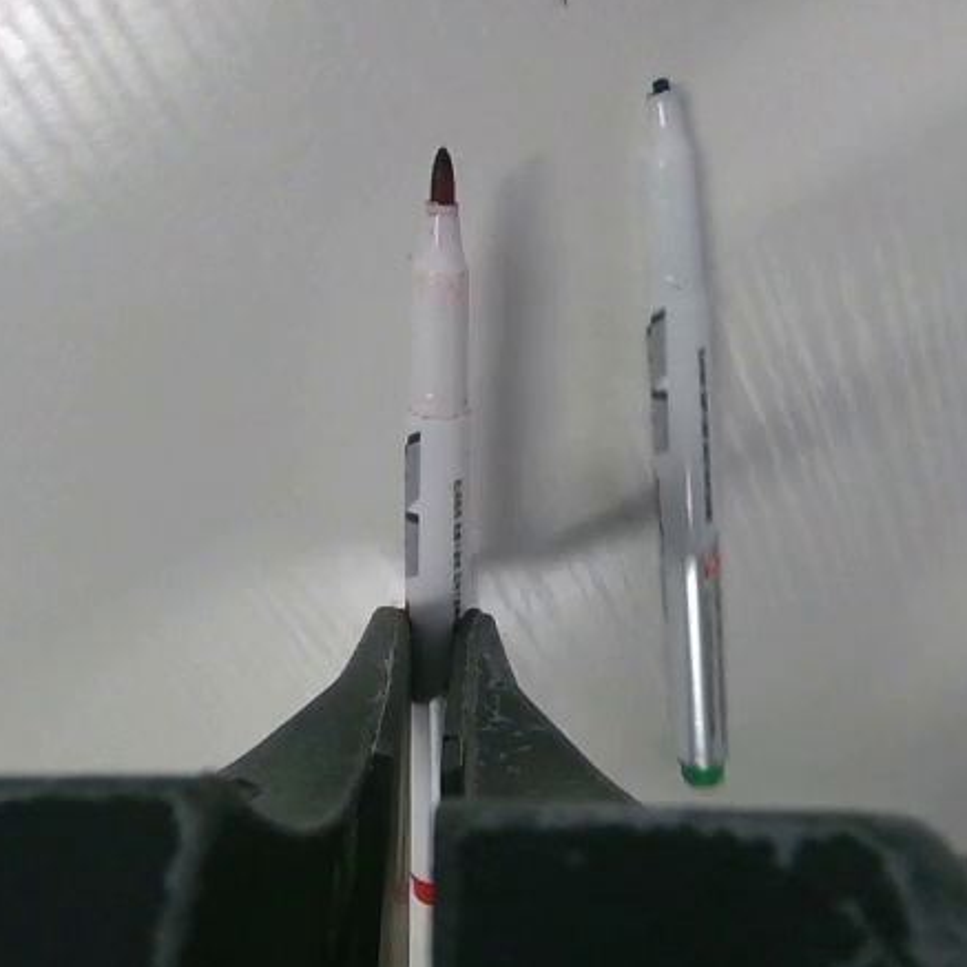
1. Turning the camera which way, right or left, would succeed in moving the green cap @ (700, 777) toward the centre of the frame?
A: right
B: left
A: right
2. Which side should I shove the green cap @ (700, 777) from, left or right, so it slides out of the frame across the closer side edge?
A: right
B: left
B: left
